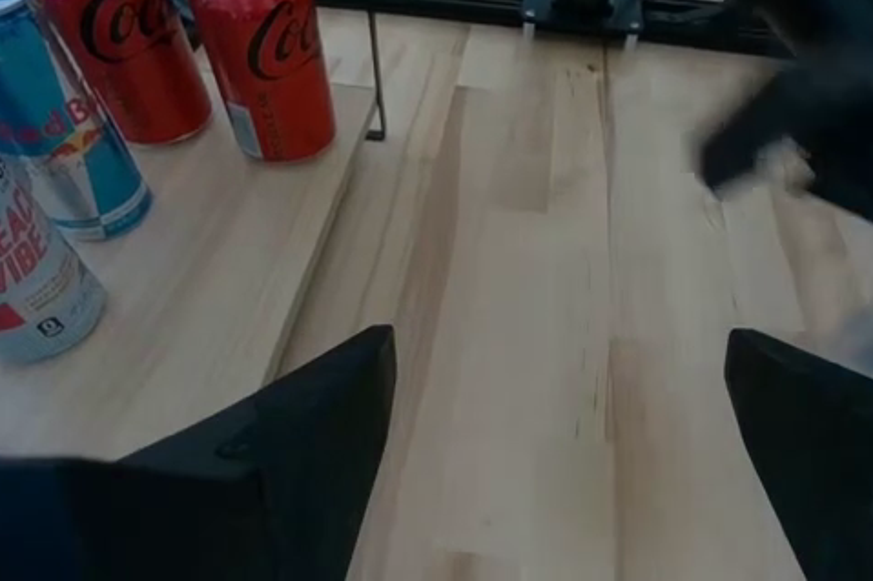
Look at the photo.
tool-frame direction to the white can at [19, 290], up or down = down
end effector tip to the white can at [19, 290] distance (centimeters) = 27.2
